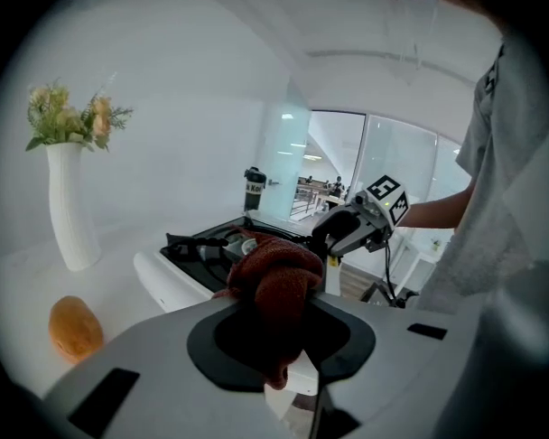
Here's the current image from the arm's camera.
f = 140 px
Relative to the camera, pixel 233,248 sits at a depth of 20 cm.
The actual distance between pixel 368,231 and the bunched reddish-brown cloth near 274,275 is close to 22 cm.
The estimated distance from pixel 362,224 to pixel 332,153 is 224 cm.
